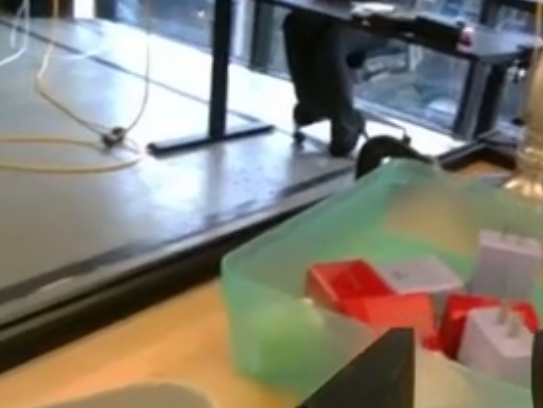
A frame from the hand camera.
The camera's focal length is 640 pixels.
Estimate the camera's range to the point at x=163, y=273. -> It's about 42.6 centimeters away.
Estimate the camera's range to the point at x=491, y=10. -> It's about 338.8 centimeters away.
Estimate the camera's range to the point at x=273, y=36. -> It's about 434.4 centimeters away.
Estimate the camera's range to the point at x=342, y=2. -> It's about 239.0 centimeters away.
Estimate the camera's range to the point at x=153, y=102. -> It's about 355.7 centimeters away.
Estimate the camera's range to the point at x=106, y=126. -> It's about 317.3 centimeters away.
